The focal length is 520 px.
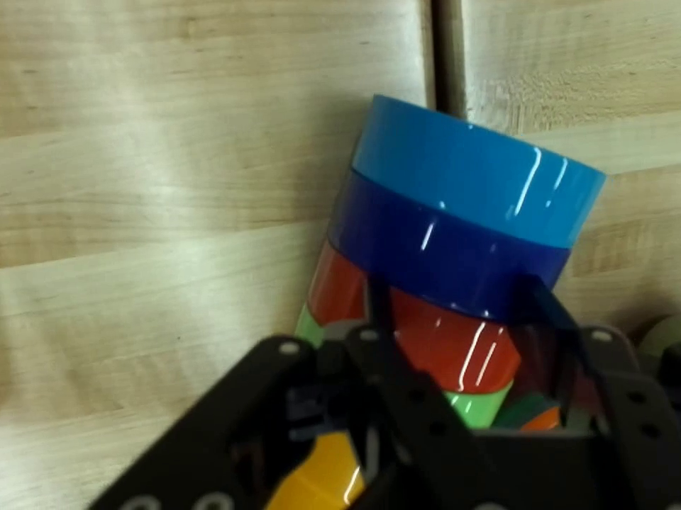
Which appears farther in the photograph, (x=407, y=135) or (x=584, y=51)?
(x=584, y=51)

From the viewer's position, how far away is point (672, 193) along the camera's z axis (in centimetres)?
26.0

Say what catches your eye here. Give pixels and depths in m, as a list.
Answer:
- red cup [455, 339]: 0.170 m
- dark blue cup [446, 244]: 0.162 m
- light blue cup [475, 166]: 0.157 m

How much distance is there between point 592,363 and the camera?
11.5 cm

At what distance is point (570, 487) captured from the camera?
81mm

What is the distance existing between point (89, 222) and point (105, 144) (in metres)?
0.035

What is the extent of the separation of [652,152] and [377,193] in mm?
165

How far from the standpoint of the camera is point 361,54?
0.729 feet

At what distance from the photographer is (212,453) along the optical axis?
87 mm

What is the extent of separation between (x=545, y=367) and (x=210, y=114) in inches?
6.49

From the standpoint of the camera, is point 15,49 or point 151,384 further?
point 151,384

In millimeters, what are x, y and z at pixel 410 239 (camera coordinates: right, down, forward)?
(22, -5, 166)

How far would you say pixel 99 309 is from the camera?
0.799 feet

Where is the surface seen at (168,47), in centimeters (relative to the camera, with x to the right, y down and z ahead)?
(-6.9, -8.4, 21.2)

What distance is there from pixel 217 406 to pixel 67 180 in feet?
0.547

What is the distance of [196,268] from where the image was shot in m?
0.243

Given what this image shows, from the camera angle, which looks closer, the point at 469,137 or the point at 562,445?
the point at 562,445

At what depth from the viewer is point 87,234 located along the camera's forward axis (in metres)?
0.233
